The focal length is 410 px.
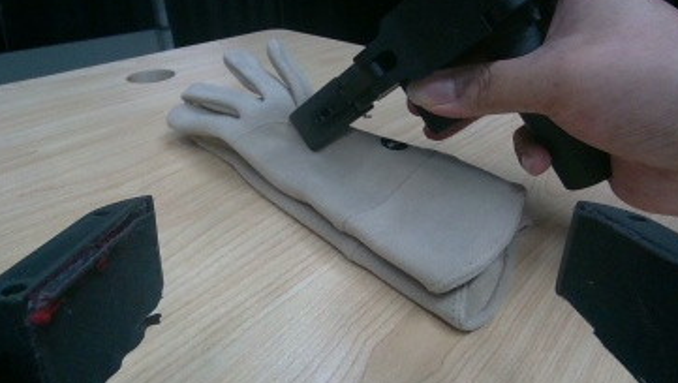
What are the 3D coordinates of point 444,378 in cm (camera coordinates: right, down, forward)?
(3.7, 6.6, 14.4)

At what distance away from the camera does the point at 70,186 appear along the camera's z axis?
241 mm

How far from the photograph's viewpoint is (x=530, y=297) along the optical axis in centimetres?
17.6

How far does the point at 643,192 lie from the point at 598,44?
2.55 inches

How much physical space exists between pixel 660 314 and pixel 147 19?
190.4 cm

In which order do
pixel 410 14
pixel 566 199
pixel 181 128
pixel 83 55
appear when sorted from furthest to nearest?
pixel 83 55 > pixel 181 128 > pixel 566 199 > pixel 410 14

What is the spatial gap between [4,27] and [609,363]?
70.49 inches

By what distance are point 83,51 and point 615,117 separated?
176.9 centimetres

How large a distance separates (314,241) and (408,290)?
0.181 feet

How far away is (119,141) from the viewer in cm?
29.5

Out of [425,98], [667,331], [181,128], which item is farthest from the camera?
[181,128]

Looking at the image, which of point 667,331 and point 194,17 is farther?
point 194,17

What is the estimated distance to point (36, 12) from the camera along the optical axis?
1.360 m

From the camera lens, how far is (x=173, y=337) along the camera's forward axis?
0.504 feet

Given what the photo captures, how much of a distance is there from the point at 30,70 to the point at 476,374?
1.751 metres

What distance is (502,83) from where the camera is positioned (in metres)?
0.163

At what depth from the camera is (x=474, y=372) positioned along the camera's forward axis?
146mm

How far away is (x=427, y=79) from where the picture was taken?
17.5 cm

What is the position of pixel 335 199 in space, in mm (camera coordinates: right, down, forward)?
(-2, 4, 204)

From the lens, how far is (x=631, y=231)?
0.253 feet

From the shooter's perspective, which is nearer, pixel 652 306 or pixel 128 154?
pixel 652 306

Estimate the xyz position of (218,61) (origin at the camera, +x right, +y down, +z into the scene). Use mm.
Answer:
(-143, -154, 478)

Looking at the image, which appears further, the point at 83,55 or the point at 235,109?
the point at 83,55
